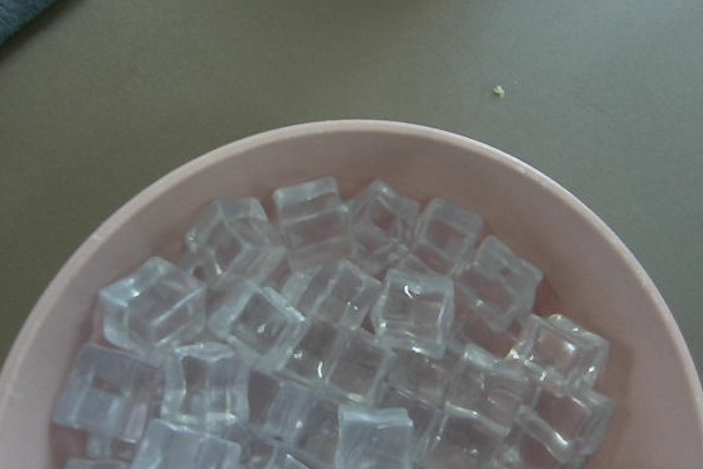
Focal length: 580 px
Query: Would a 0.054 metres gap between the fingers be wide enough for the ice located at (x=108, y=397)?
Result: Yes
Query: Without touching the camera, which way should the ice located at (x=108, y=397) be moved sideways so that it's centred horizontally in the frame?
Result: right
